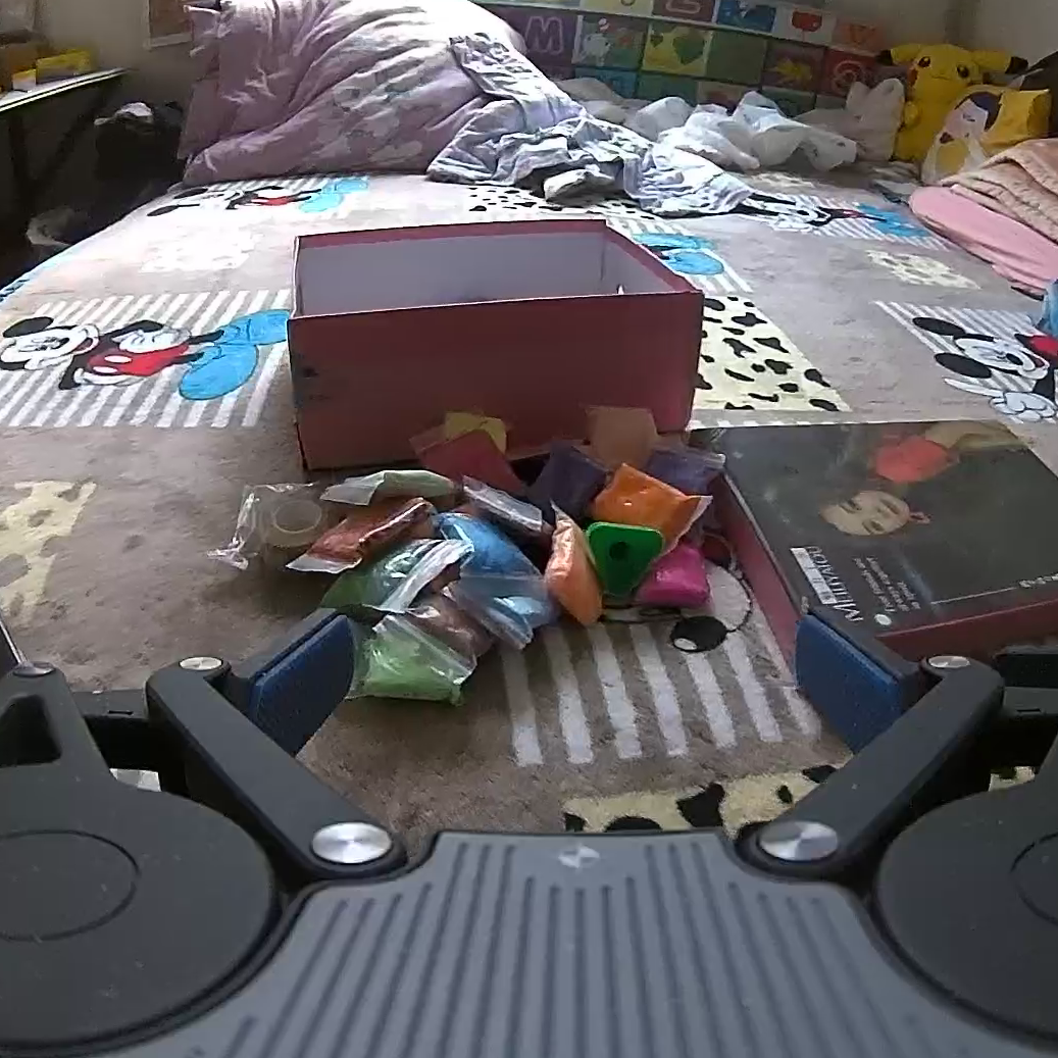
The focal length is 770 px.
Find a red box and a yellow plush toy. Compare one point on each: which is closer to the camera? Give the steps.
Red box: pixel (529, 323), depth ≈ 48.0 cm
Yellow plush toy: pixel (942, 70), depth ≈ 171.7 cm
Compare the depths: 48.0 < 171.7
Closer to the camera: red box
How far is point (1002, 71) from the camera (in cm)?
165.9
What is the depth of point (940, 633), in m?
0.366
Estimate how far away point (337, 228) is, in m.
0.986
